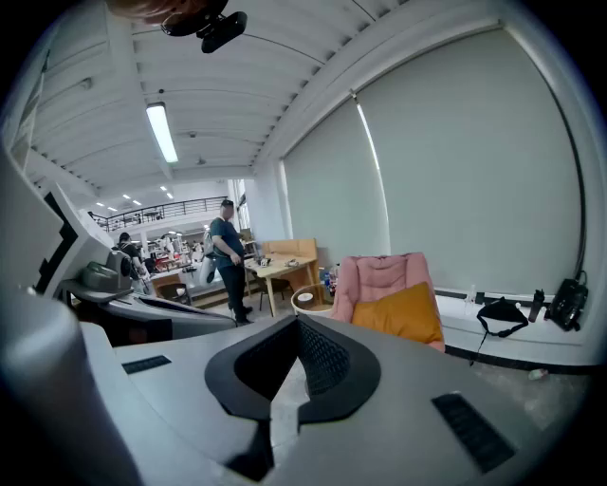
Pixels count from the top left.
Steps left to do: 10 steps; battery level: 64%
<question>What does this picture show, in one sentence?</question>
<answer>It shows a fisheye view of an indoor workspace with grey equipment in front, a seat beside large blinds, and a person standing further back.</answer>
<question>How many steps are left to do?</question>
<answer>10 steps</answer>
<question>Please give distance of the surface at [320, 130] from the pillow near [401, 312]. Use meters. No need to be exact. Answer in JSON.</question>
<answer>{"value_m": 2.2}</answer>
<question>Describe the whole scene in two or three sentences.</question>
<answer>A wide fisheye view shows a bright white room with large pale blinds, a padded pink chair with a mustard-coloured cushion, and a wooden table. A person in dark clothes stands near the table, and a busy work area with a railing above it lies in the background. Grey and black equipment fills the foreground.</answer>
<question>How far off is the pillow near [401, 312] from whoever took this picture in meters? No need to be exact. Answer in JSON.</question>
<answer>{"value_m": 0.6}</answer>
<question>Tell me the distance from the viewpoint to the surface at [306, 117]. Use meters. No need to be exact. Answer in JSON.</question>
<answer>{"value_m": 1.6}</answer>
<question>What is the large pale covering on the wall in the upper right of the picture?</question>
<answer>It is a big pale grey-green roller blind.</answer>
